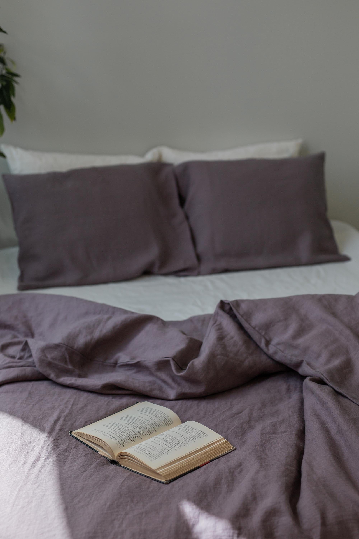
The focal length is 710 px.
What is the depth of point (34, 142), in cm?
245.8
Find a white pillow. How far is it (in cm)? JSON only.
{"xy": [227, 154], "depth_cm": 254.0}
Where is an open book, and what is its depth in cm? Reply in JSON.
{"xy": [152, 442], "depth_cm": 132.9}
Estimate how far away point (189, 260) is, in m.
2.222
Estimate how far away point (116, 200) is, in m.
2.196
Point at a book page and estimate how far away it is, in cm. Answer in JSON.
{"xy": [132, 426], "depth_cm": 137.4}
